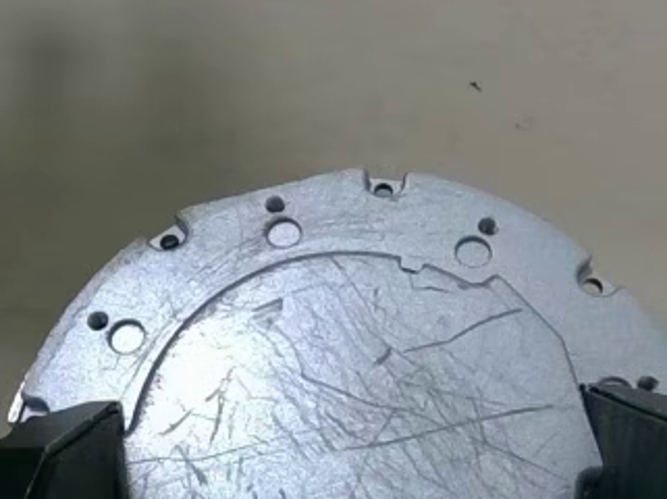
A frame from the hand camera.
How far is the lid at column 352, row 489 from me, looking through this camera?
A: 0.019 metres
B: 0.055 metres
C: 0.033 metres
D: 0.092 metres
D
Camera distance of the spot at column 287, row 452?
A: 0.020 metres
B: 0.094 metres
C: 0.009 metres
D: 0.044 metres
B
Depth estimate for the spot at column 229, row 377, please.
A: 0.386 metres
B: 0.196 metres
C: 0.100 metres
C
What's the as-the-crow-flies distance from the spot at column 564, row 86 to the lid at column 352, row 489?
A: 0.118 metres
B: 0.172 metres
A
